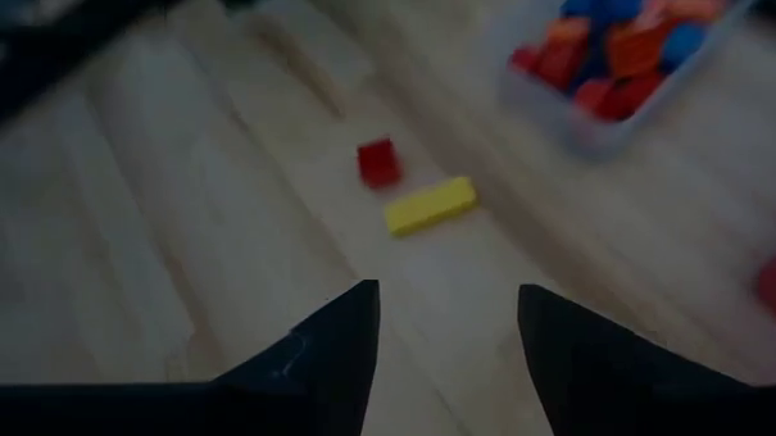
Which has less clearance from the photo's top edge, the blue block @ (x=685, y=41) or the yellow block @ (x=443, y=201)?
the blue block
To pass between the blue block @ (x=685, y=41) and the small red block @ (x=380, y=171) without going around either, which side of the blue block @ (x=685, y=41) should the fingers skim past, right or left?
left
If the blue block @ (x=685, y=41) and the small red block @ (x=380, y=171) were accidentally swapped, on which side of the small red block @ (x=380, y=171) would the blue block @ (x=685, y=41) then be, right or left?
left
